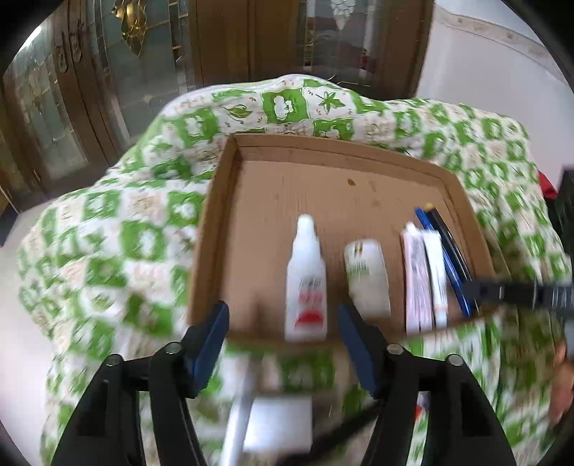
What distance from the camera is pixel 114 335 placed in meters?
0.117

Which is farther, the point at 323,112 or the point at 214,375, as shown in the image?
the point at 323,112

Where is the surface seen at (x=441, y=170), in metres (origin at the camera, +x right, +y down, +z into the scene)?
(0.224, -0.108, 0.239)

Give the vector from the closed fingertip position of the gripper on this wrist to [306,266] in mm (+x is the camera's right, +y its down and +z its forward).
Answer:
(17, -21, 28)

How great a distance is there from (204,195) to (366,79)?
0.975m

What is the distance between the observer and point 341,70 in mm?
692

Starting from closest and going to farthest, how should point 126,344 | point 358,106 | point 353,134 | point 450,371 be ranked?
1. point 450,371
2. point 126,344
3. point 358,106
4. point 353,134

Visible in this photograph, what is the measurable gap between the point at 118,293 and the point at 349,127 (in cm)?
27.7

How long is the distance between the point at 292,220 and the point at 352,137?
12.1 cm

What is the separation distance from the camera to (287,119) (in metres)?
0.202

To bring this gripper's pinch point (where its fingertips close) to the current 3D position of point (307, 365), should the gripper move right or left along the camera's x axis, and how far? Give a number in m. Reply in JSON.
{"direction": "right", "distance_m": 0.020}

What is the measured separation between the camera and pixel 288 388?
15.1 centimetres

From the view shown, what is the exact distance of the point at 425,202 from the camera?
0.802ft

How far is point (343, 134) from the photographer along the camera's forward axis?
8.51 inches

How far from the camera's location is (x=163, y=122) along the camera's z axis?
18.0cm

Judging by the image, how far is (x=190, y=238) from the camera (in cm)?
18.5

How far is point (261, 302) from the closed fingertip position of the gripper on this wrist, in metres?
0.044

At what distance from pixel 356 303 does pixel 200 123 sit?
0.227m

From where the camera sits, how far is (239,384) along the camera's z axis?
14.9cm

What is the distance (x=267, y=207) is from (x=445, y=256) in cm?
20.5

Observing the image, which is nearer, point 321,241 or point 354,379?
point 354,379

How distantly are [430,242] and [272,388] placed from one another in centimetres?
21.3

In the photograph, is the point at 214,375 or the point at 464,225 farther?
the point at 464,225

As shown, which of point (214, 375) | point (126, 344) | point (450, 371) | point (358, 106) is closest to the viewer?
point (450, 371)

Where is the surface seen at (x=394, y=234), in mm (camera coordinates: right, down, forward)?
(117, -13, 212)

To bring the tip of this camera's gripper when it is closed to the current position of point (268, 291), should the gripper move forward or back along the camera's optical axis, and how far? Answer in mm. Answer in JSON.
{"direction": "forward", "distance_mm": 44}

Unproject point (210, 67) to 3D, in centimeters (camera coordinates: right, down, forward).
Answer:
(-30.1, -73.5, 64.0)
